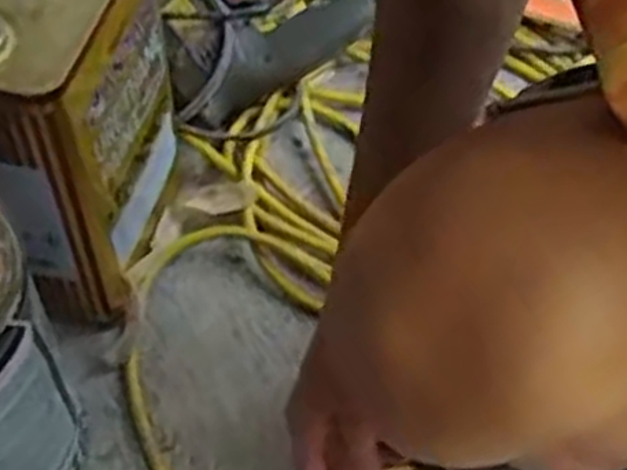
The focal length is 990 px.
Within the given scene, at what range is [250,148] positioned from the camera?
0.797 m

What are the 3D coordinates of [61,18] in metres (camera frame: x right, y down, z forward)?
(-0.146, -0.125, 0.572)

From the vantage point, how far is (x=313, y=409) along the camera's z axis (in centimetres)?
55.9

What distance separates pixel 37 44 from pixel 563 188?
1.192ft

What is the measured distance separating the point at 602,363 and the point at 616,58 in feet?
0.322

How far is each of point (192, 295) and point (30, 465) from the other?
20.7cm

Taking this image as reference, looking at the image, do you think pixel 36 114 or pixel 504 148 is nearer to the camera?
pixel 504 148

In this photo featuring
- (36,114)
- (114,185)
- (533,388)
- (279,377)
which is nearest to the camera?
(533,388)

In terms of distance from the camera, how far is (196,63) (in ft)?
2.666

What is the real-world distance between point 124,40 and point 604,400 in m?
0.411

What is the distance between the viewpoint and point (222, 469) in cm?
68.1

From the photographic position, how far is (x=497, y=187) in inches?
11.65

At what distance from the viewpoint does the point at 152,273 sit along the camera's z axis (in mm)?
738

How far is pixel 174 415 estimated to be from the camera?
69.6 cm

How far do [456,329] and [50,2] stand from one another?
0.382 metres

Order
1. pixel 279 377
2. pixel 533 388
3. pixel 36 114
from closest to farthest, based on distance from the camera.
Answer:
pixel 533 388 → pixel 36 114 → pixel 279 377

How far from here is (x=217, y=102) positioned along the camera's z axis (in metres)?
0.801

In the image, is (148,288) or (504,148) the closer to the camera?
(504,148)

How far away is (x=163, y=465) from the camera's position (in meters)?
0.670

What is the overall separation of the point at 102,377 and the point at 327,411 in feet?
0.739

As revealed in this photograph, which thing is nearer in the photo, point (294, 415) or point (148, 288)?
point (294, 415)

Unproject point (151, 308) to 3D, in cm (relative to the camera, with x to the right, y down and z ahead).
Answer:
(-11.9, 5.5, 72.5)

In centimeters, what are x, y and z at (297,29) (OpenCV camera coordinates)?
(-1.4, -16.3, 80.2)
